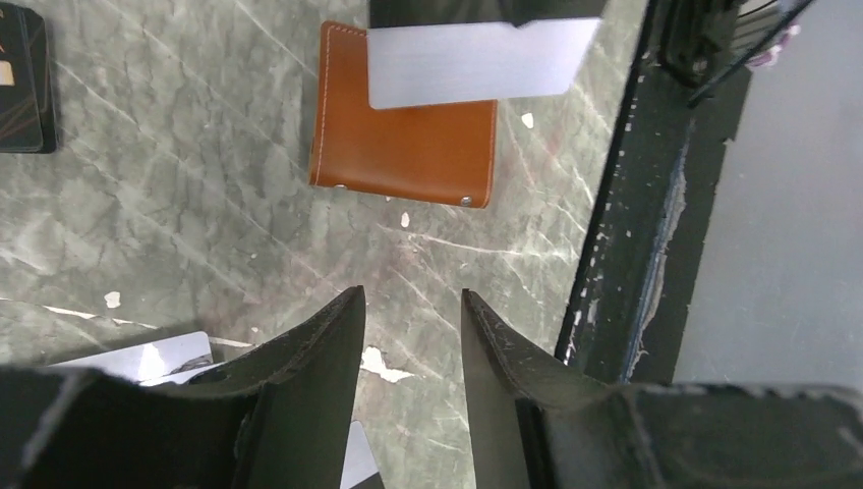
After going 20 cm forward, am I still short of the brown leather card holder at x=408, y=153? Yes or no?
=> no
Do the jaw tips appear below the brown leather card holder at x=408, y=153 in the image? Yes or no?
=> yes
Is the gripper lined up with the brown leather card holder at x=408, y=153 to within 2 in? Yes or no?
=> yes
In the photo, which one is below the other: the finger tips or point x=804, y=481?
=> point x=804, y=481
